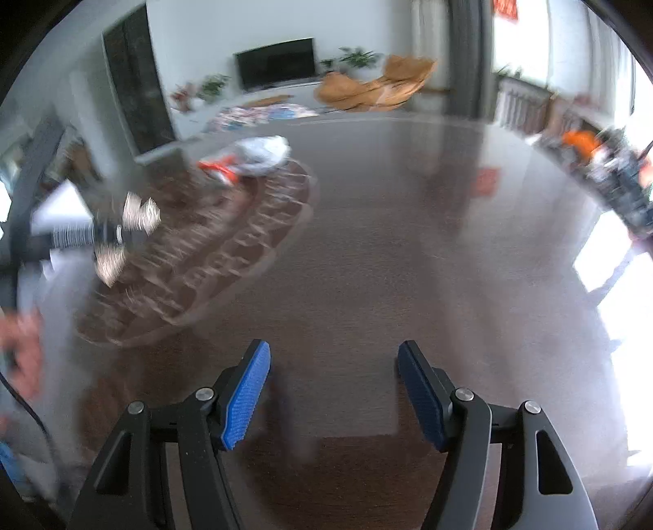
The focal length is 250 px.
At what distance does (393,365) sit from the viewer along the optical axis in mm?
118

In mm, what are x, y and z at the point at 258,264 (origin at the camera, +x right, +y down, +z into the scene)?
(-50, -11, 173)

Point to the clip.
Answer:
(141,215)

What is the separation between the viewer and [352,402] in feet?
0.355

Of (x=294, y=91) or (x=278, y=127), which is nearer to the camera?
(x=278, y=127)

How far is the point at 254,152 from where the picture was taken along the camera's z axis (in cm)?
23.9

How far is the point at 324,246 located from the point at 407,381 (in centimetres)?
11.2

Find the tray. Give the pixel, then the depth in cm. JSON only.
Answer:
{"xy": [212, 261], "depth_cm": 18.1}

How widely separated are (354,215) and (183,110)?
327.0 cm

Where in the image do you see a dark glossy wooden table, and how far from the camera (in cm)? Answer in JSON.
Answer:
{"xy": [408, 265], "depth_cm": 15.9}

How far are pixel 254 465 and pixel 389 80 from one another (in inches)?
89.15

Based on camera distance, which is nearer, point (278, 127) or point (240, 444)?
point (240, 444)

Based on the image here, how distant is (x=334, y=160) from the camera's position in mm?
274

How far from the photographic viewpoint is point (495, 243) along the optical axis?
165 mm

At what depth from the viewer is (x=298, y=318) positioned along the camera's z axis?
0.141 m

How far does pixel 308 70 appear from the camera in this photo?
6.449 ft

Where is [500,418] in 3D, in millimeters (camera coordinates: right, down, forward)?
(58, 47, 62)

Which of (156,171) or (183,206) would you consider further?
(156,171)

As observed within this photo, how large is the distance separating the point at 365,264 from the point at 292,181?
14.2 centimetres

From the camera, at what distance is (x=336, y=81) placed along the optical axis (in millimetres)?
1497
